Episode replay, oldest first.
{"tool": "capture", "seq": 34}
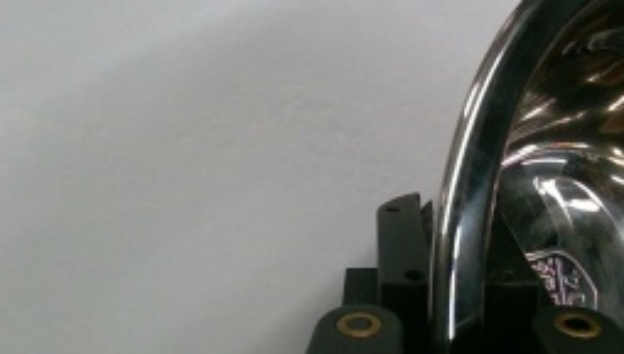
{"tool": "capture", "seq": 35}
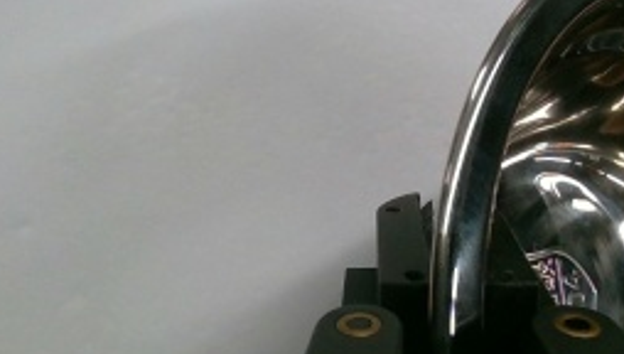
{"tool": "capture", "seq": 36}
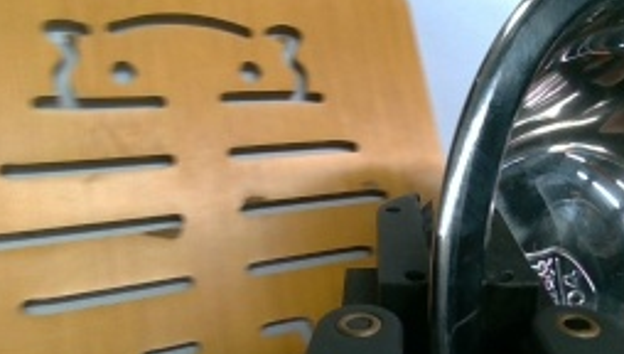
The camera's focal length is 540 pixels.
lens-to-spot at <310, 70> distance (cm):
15.5
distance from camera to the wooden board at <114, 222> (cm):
12.9
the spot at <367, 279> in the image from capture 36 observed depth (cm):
9.2
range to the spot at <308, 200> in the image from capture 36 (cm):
14.4
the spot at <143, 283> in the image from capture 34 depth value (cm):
14.0
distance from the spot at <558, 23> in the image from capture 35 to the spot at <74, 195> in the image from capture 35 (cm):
11.8
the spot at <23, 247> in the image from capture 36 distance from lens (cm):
12.3
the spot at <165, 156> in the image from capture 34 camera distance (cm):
15.0
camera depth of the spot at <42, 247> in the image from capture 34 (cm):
13.7
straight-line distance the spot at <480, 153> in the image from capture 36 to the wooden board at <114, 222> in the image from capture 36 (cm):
8.9
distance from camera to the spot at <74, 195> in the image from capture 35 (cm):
14.2
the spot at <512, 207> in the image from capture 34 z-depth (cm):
13.7
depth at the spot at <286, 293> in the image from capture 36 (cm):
13.5
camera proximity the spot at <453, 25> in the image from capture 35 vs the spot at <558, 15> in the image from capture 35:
spot at <558, 15> in the image from capture 35
